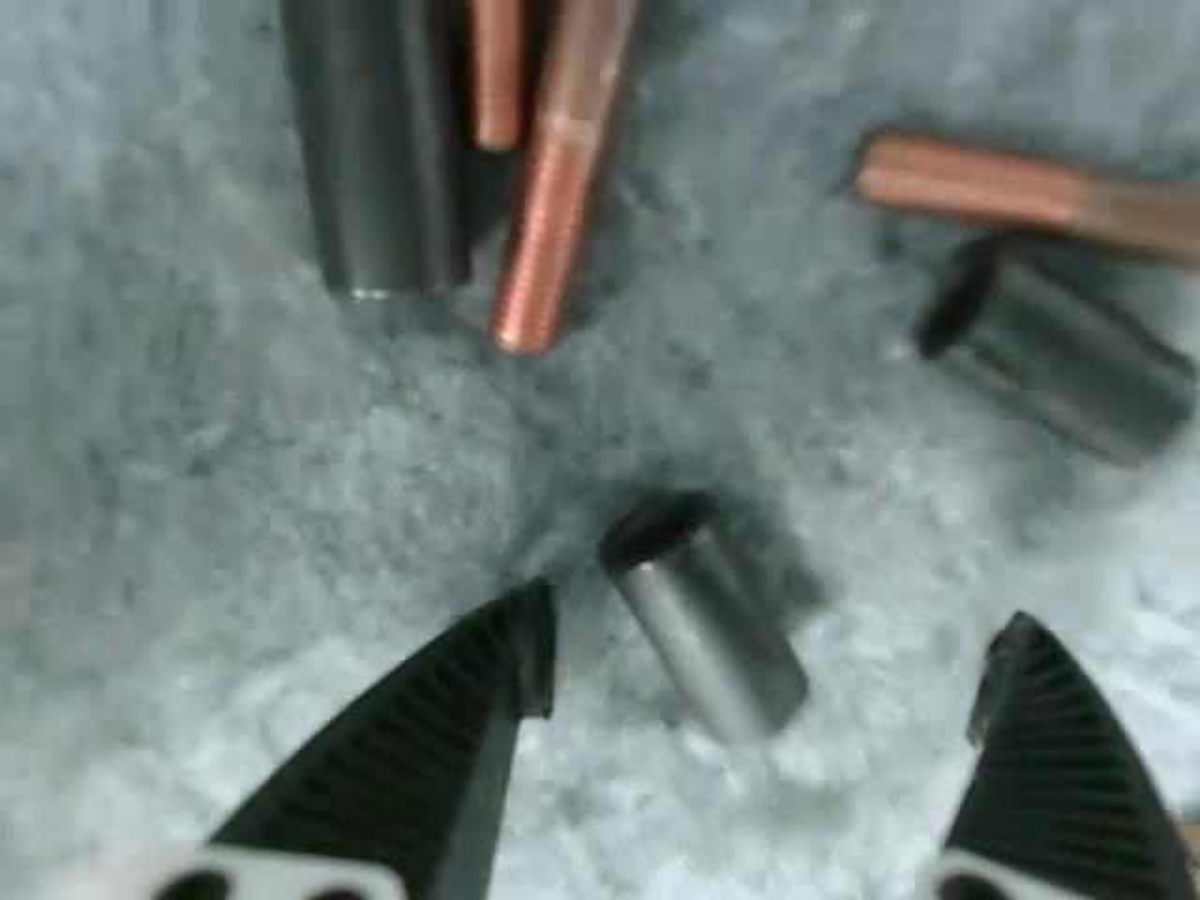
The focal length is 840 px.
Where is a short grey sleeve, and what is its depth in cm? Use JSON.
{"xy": [704, 625], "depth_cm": 11.5}
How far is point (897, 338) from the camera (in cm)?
11.7
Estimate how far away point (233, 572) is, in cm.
11.9
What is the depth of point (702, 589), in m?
0.114
